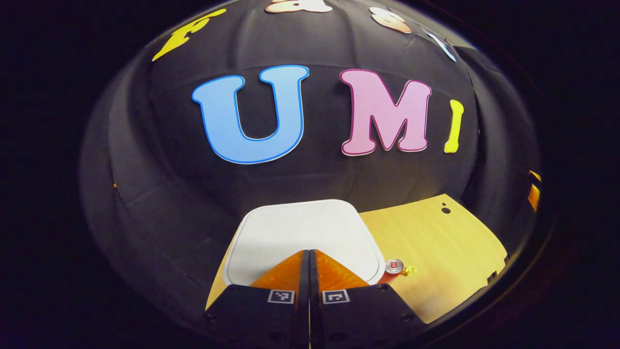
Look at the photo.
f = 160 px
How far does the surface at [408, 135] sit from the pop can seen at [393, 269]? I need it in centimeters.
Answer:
~48.1cm
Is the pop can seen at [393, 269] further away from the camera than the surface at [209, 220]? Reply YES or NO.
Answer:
NO
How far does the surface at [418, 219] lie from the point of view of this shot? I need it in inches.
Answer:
~21.9in
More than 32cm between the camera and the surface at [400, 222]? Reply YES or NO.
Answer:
YES
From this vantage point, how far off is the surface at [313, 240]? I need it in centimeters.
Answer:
~20.5cm
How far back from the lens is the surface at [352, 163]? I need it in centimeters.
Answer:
~49.8cm
